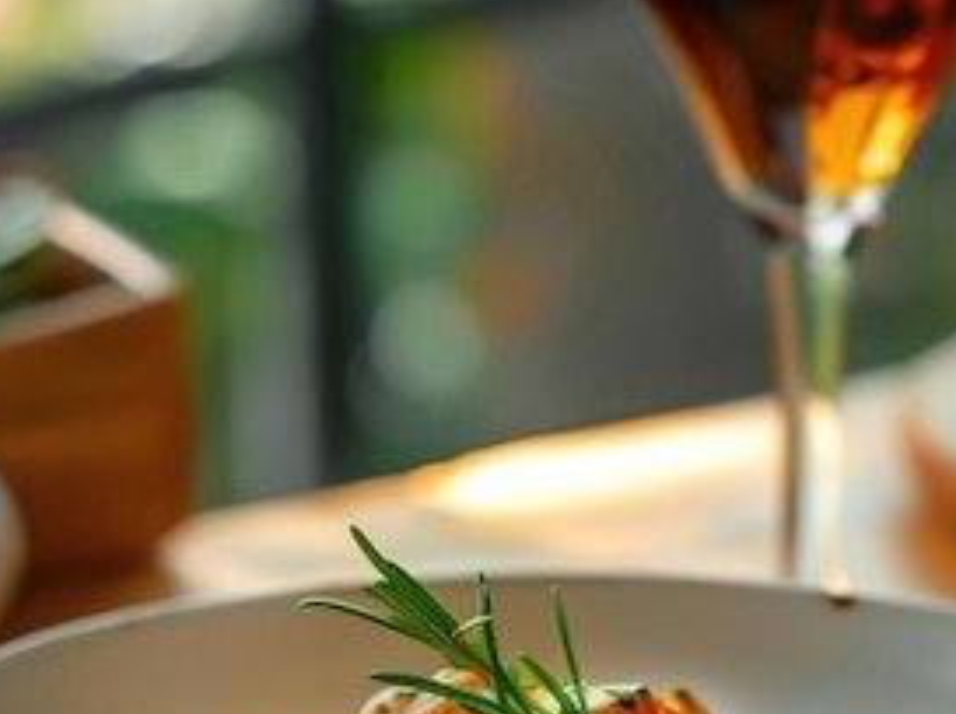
> the depth at the glass stem at pixel 810,407 in cm?
around 94.4 cm
> In the real world, how wide is the glass stem at pixel 810,407 in cm?
around 1.0 cm
